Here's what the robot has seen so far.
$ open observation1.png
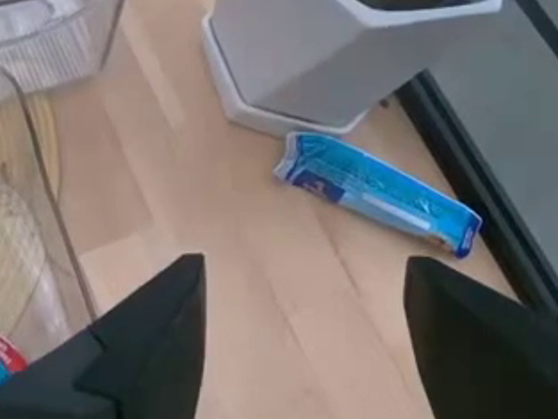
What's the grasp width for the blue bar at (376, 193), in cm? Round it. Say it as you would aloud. four centimetres
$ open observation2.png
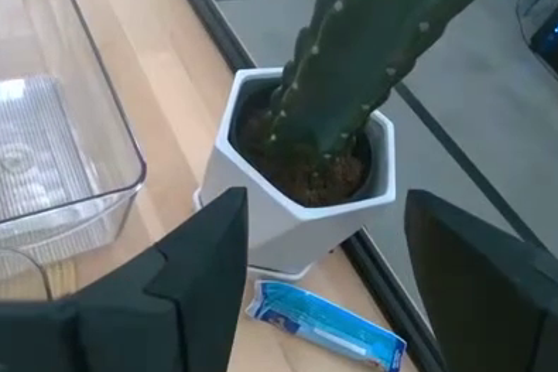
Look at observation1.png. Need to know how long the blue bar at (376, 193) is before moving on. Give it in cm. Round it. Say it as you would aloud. thirteen centimetres
